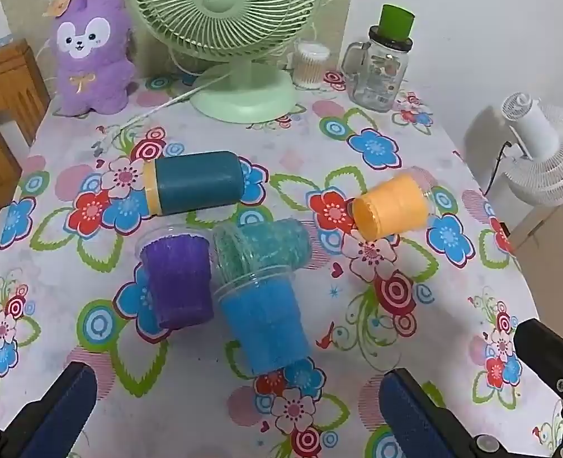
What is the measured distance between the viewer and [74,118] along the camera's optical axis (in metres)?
0.48

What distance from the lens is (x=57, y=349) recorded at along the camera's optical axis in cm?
27.6

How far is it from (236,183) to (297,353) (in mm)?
197

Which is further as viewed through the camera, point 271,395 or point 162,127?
point 162,127

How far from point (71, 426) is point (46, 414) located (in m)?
0.01

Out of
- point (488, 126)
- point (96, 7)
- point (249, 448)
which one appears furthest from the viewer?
point (488, 126)

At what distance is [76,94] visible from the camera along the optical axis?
441 millimetres

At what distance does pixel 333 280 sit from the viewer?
36.4 cm

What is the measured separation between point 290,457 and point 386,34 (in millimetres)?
566

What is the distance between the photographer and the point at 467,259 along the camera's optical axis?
16.11 inches

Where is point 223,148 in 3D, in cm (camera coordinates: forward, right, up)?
(46.0, -7.8, 11.2)

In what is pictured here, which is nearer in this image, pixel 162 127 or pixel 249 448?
pixel 249 448

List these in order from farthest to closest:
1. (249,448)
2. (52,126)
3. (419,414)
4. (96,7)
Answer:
1. (52,126)
2. (96,7)
3. (249,448)
4. (419,414)

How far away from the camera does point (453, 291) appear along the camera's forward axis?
377 millimetres

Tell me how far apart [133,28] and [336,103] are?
0.36 meters

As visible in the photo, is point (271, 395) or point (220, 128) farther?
point (220, 128)

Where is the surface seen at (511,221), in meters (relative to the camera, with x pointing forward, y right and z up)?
(1.354, 1.085, 0.065)

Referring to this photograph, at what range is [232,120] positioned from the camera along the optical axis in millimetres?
495

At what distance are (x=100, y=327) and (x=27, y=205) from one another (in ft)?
0.72

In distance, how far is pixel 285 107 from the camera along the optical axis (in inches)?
20.62

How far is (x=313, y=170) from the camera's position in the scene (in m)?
0.46

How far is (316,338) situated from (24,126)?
24.55 inches

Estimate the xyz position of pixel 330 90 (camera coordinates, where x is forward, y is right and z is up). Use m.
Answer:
(0.584, 0.093, 0.250)
